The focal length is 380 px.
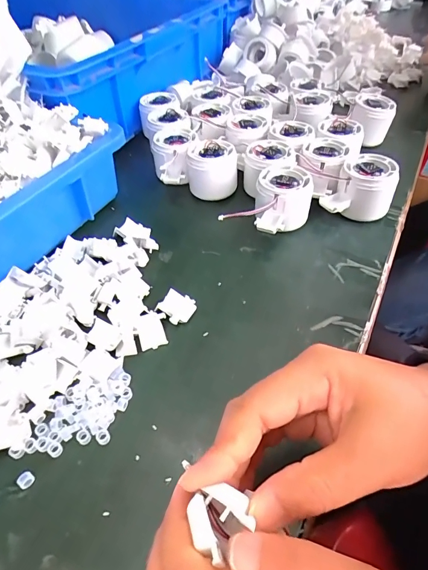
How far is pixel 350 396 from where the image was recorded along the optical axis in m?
0.176

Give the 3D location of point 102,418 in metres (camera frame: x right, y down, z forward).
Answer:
(-0.079, 0.094, 0.266)

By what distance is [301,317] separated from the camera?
33.0 centimetres

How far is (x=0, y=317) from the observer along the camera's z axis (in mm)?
324

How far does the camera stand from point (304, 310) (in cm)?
33.7

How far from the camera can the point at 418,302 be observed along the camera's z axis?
68.8 centimetres

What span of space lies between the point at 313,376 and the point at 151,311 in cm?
18.3

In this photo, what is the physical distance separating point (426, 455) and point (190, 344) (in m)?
0.188

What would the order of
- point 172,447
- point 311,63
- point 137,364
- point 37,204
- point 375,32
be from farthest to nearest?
point 375,32, point 311,63, point 37,204, point 137,364, point 172,447

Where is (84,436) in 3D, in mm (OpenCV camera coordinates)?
(-90, 105, 261)

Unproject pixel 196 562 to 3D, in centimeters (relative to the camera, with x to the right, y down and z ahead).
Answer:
(-0.7, 10.7, 14.5)

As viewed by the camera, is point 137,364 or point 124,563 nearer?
point 124,563

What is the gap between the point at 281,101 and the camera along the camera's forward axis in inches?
21.26

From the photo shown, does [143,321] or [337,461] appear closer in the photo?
[337,461]

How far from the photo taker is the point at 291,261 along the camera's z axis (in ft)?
1.249

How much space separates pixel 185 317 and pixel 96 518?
0.516ft

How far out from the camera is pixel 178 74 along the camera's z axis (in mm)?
658

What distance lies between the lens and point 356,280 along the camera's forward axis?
0.354 metres

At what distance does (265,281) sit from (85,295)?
0.548ft

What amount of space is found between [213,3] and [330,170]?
437 millimetres

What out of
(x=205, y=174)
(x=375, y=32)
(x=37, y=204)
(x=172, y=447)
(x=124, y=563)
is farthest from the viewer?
(x=375, y=32)

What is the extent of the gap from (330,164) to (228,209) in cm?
13.1

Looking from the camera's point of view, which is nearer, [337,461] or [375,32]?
[337,461]
